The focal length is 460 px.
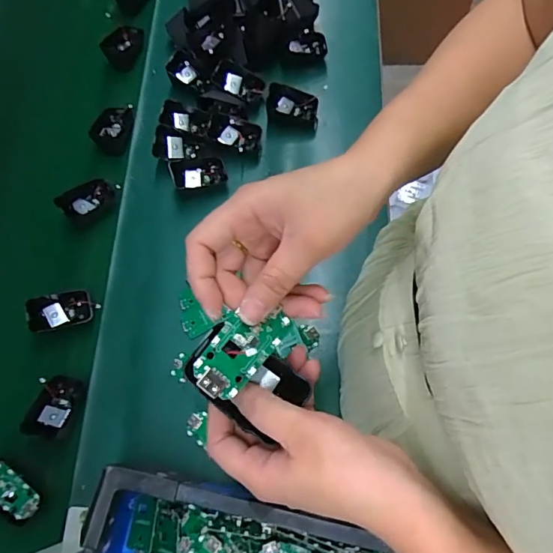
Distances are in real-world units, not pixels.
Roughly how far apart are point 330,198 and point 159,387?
0.366 meters

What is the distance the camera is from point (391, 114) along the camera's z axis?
279 mm

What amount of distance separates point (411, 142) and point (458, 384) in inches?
5.59

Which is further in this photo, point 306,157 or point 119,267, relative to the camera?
point 306,157

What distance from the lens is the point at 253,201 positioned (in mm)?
247

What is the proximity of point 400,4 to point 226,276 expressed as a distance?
4.342 ft

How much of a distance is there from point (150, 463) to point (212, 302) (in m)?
0.321

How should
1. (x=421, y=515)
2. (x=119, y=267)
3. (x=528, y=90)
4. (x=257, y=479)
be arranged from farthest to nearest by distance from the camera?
1. (x=119, y=267)
2. (x=257, y=479)
3. (x=421, y=515)
4. (x=528, y=90)

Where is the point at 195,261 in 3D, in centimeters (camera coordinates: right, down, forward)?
(-4.4, -0.8, 25.3)

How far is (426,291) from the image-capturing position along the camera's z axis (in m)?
0.213

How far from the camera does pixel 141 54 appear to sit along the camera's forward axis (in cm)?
70.5

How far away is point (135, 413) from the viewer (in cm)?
51.9

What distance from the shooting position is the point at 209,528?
436 millimetres

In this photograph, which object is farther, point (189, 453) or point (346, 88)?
point (346, 88)

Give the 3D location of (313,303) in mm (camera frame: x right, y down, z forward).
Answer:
(22, 15, 267)

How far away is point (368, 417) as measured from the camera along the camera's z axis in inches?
13.52

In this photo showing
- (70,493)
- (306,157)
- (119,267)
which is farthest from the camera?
(306,157)

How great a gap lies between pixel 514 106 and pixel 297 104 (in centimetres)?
48.0

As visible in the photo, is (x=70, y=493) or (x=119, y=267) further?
(x=119, y=267)

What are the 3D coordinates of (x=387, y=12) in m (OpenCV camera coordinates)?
(0.314, -0.745, 1.297)

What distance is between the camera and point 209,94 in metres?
0.613

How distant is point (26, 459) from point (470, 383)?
487 mm

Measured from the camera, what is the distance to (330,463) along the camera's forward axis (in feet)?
0.747
